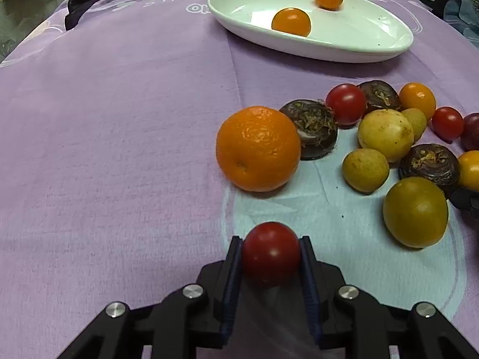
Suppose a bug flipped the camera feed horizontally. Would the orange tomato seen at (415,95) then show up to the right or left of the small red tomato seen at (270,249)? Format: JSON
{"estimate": "left"}

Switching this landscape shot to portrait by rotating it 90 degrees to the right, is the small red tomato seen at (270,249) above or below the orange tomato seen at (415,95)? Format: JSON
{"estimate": "above"}

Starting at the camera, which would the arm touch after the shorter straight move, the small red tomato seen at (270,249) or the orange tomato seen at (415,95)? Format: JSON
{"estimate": "the small red tomato"}

